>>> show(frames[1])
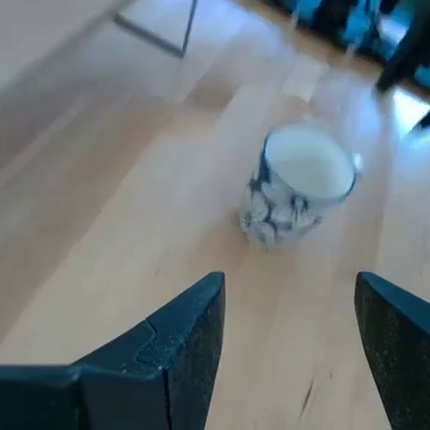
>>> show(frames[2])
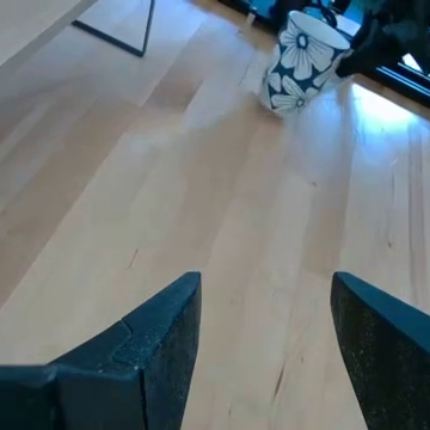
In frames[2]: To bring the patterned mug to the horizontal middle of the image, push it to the left.
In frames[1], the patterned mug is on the right.
